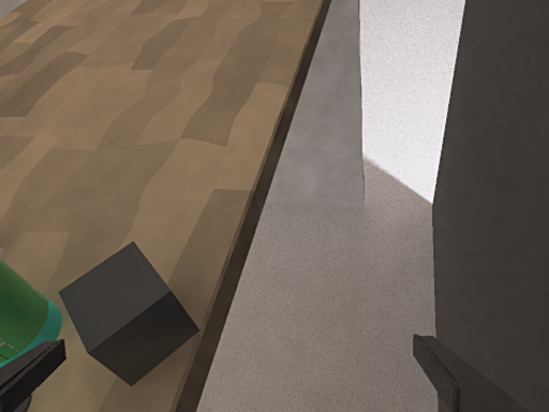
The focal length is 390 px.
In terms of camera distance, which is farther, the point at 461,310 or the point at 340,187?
the point at 340,187

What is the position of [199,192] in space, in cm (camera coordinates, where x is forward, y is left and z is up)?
(30.6, 5.8, 1.0)

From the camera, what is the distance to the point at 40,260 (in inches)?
11.34

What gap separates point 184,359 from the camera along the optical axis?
216 millimetres

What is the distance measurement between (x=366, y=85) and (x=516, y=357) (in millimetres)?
1593

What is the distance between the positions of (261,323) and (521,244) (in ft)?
2.706

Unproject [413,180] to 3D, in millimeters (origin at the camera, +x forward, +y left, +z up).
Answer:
(1353, -478, 87)

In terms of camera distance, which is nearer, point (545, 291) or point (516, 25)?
point (545, 291)

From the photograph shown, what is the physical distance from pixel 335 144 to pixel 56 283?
95.2cm

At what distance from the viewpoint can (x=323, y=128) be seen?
110.1cm

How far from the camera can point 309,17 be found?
1.593 ft

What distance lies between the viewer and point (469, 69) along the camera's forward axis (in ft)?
2.348

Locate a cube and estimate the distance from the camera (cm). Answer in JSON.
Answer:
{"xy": [127, 314], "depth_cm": 18.9}

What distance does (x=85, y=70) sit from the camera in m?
0.502

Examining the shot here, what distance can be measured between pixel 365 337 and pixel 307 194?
0.501 metres

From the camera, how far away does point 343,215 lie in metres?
1.307

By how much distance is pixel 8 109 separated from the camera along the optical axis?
1.529 ft

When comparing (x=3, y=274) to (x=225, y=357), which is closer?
(x=3, y=274)
